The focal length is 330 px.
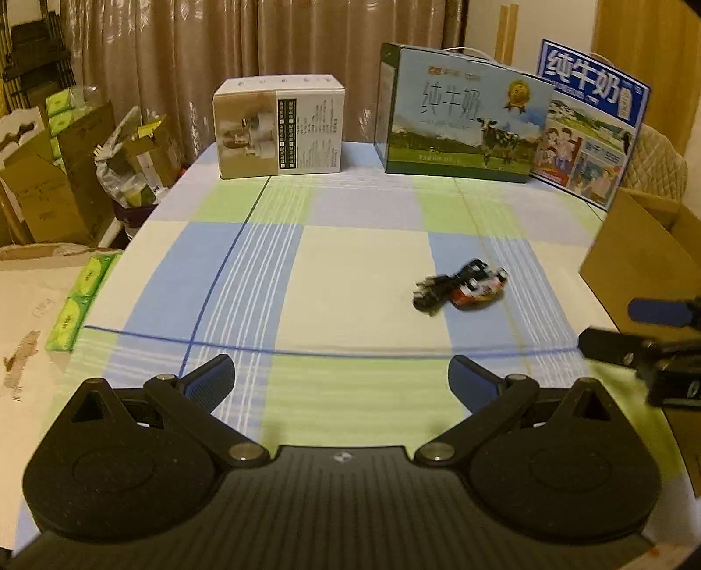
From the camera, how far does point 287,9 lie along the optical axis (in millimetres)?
956

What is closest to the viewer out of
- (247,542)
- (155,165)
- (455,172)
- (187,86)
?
(247,542)

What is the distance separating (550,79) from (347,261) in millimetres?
497

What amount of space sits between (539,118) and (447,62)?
19.0 centimetres

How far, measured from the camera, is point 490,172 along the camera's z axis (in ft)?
1.602

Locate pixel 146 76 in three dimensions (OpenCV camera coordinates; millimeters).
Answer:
(-866, -892, 1042)

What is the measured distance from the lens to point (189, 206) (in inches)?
15.40

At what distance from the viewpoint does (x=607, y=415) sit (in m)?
0.061

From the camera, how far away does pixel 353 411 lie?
0.705 feet

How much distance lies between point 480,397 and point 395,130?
16.46 inches

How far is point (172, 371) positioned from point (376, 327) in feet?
0.561

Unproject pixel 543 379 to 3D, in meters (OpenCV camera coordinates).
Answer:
(0.172, 0.086, 0.232)

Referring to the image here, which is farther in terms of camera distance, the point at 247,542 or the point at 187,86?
the point at 187,86

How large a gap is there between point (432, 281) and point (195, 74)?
1388mm

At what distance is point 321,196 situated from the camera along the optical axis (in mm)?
420

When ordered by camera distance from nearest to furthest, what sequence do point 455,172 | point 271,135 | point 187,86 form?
point 271,135 → point 455,172 → point 187,86

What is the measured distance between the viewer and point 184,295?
0.282m

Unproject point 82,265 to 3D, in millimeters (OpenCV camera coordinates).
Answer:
(-710, -38, 684)

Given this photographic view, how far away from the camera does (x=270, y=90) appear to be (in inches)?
14.61

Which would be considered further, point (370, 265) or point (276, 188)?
point (276, 188)

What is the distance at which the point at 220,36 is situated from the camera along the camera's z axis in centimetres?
100.2

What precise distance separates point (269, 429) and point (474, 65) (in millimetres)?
494

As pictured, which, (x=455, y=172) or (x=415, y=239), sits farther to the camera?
(x=455, y=172)
